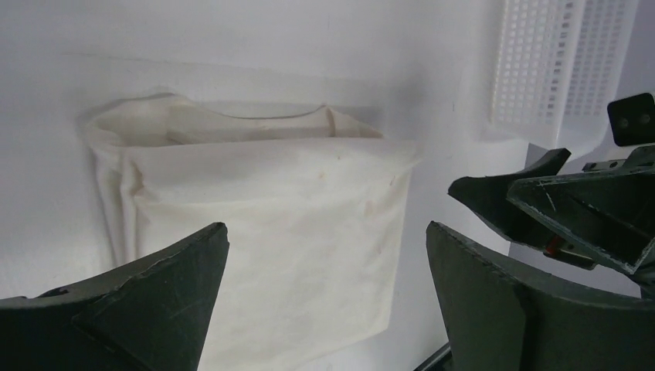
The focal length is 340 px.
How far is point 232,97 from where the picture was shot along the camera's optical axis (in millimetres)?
259

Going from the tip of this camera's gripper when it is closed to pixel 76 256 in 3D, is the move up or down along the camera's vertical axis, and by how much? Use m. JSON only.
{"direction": "down", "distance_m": 0.029}

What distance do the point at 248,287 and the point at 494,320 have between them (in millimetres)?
252

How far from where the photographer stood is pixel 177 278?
100 mm

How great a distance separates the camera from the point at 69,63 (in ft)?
0.637

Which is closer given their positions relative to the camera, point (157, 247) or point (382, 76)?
point (157, 247)

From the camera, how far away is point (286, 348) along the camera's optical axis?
35.1 cm

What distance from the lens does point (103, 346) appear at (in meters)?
0.068

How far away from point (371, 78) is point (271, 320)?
0.860ft

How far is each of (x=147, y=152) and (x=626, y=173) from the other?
1.012ft

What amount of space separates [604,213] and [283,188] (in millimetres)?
230

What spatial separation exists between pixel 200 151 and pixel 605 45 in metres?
0.594

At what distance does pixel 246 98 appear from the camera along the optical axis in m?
0.265

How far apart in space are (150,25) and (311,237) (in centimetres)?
22.0

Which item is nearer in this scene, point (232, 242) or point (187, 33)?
point (187, 33)

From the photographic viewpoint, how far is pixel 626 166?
217 millimetres

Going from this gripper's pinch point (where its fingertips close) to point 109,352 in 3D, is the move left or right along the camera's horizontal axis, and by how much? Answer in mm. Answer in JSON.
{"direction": "left", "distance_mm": 45}

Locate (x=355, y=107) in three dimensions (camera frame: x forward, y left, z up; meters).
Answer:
(0.341, -0.027, 0.076)

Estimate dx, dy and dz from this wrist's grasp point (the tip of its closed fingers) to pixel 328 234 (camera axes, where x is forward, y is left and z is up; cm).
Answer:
(20.3, -0.1, -3.5)

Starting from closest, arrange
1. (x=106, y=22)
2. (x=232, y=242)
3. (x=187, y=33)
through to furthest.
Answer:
1. (x=106, y=22)
2. (x=187, y=33)
3. (x=232, y=242)

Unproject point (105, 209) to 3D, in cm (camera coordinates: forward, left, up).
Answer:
(22.0, 14.7, -1.8)

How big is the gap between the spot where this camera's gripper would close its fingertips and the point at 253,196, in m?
0.142

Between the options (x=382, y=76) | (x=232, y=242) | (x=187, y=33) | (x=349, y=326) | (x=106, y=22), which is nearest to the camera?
(x=106, y=22)

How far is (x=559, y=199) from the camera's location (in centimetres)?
21.7

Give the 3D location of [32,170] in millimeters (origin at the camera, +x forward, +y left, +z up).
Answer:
(193, 171, 7)

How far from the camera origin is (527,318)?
73mm
